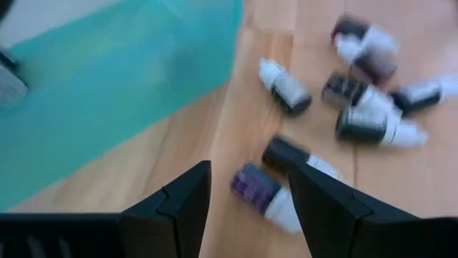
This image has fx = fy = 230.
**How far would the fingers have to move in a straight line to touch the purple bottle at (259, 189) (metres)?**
0.014 m

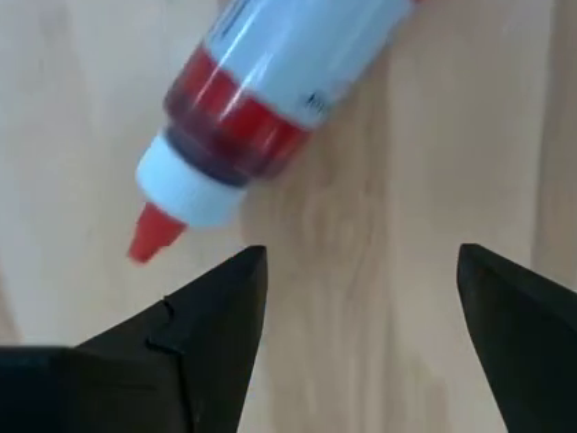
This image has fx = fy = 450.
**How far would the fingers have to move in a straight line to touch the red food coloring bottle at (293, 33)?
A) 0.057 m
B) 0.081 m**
A

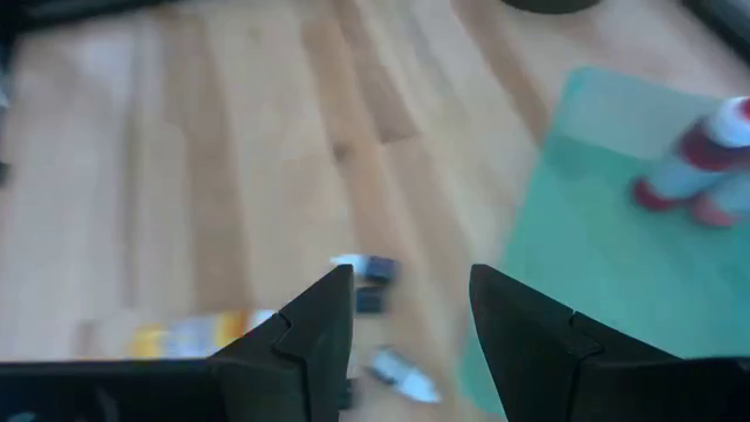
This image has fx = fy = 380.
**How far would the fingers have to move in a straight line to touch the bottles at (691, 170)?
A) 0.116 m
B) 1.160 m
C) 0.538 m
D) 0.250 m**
D

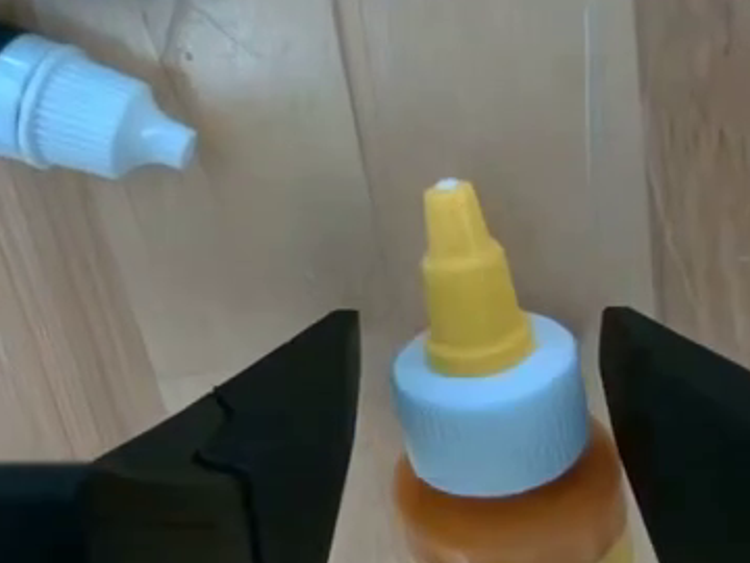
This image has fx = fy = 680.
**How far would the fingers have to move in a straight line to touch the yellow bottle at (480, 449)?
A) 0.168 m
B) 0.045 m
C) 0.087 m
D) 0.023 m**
D

